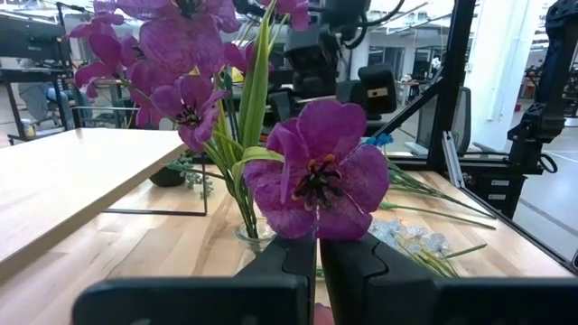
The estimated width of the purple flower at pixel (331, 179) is 3.8 cm.
